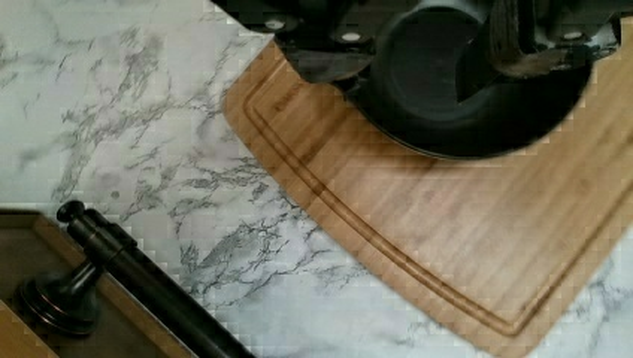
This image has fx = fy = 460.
Please report the distance between the lens and the spot at 445,54. Reply in plain English.

The distance between the lens and the spot at 445,54 is 35.4 centimetres.

Please report the distance between the lens and the spot at 591,163. Reply in plain English.

The distance between the lens and the spot at 591,163 is 34.4 centimetres.

Please report the distance between the lens and the spot at 587,114. Reply in plain English.

The distance between the lens and the spot at 587,114 is 34.8 centimetres.

Please report the distance between the lens and the spot at 17,334. Reply in plain English.

The distance between the lens and the spot at 17,334 is 23.2 centimetres.

Please report the distance between the lens and the spot at 288,248. Reply in plain English.

The distance between the lens and the spot at 288,248 is 36.0 centimetres.

Please report the distance between the lens and the spot at 250,322. Reply in plain English.

The distance between the lens and the spot at 250,322 is 35.5 centimetres.

